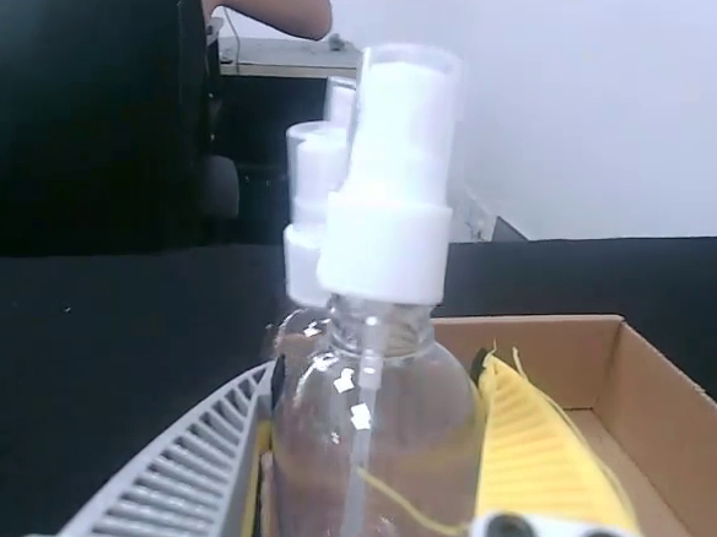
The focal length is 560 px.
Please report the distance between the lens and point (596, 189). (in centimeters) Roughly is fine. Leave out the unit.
104
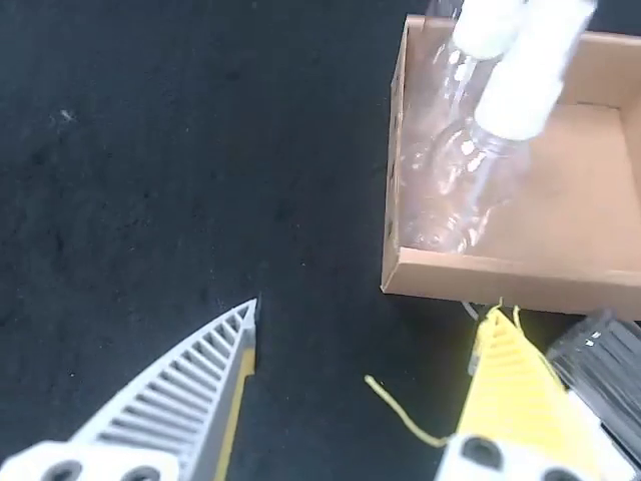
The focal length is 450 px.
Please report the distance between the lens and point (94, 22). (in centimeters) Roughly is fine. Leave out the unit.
32
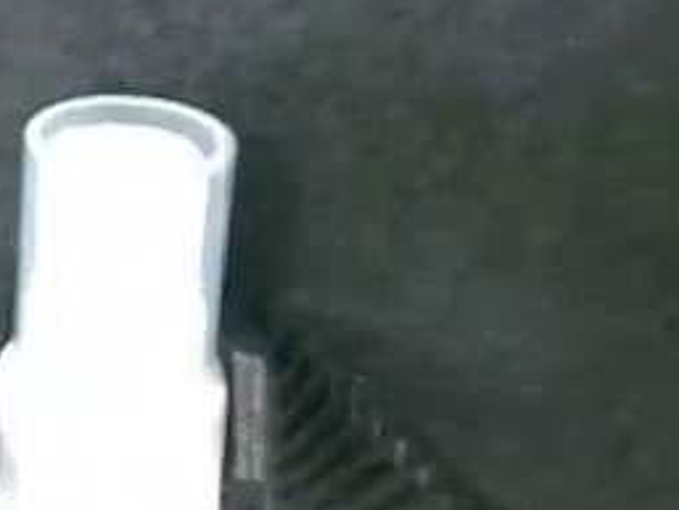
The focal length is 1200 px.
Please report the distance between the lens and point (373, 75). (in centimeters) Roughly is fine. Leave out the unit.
11
